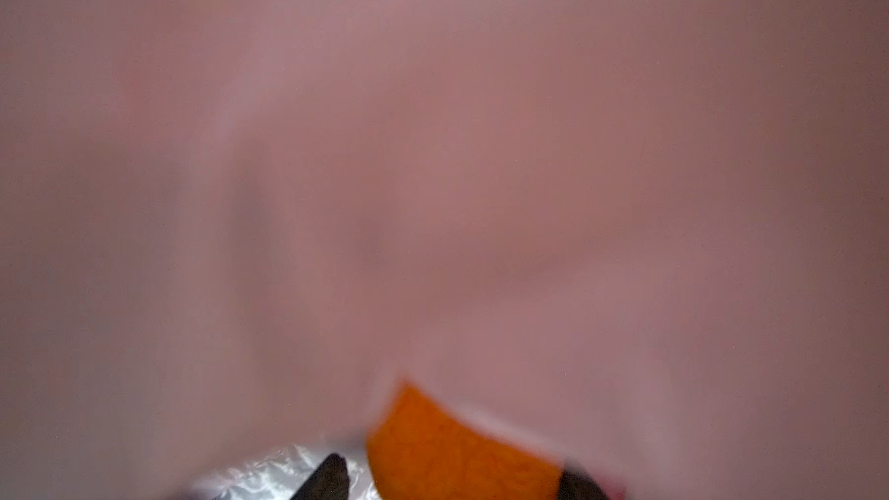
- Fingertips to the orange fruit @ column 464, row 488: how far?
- 1.6cm
